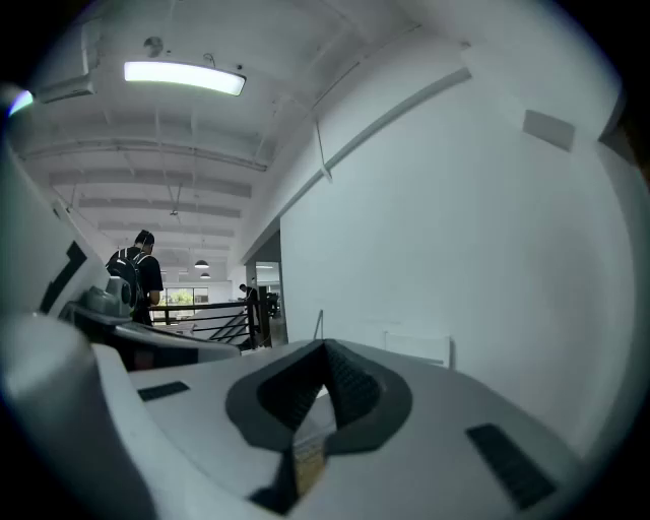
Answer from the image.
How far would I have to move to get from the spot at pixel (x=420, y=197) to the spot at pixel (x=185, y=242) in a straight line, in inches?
around 274.1 in

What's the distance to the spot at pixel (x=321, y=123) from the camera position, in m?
around 1.229 m

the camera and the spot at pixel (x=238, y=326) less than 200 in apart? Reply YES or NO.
YES

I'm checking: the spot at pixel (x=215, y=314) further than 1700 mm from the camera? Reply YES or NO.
YES

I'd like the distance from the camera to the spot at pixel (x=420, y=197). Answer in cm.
around 65.0 cm

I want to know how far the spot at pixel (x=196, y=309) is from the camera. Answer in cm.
around 187.7 cm

